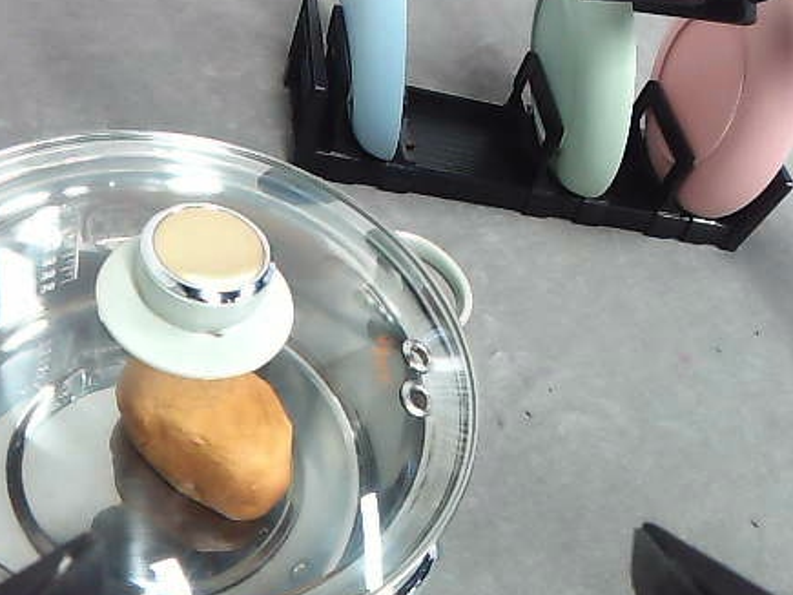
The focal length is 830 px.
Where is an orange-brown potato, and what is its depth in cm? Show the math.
Position in the image: (206, 438)
Edge pixels: (125, 434), (292, 452)
Size in the image = sqrt((292 - 125)**2 + (452 - 434)**2) = 168 px
Real size ~ 7.5 cm
Depth = focal length * real size / size in the image = 830 * 7.5 / 168 = 37.1 cm
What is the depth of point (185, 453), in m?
0.357
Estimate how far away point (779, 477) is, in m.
0.590
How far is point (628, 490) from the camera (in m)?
0.541
